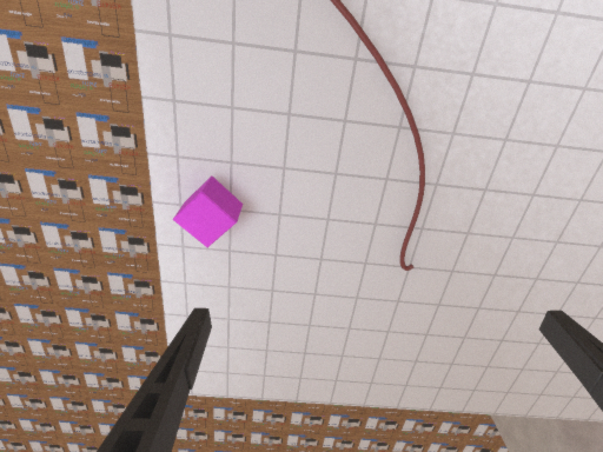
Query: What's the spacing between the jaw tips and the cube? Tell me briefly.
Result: Around 27.5 cm, I'd say.
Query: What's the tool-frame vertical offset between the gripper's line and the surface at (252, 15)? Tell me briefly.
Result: Estimate: 9.1 cm up.
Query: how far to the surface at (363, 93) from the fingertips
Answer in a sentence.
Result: I estimate 28.8 cm.
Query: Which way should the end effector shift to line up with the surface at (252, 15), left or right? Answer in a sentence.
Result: I'd say left.
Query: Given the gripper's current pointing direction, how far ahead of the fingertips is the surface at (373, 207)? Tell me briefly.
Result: 28.4 cm more.
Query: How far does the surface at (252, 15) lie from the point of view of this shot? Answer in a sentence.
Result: The surface at (252, 15) sits about 30.7 cm away.
